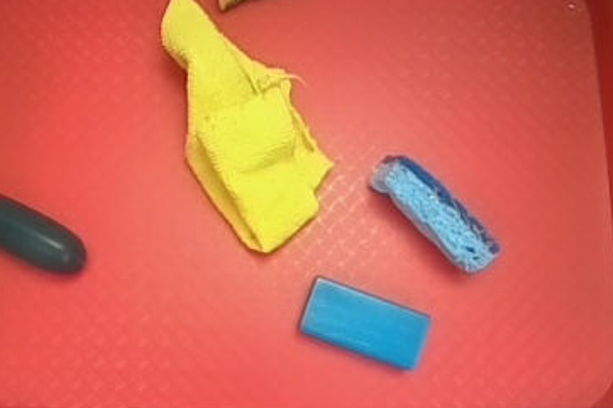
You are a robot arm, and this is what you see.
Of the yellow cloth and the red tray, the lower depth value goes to the yellow cloth.
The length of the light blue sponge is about 0.077 meters.
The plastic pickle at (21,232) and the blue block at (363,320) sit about 0.179 meters from each other.
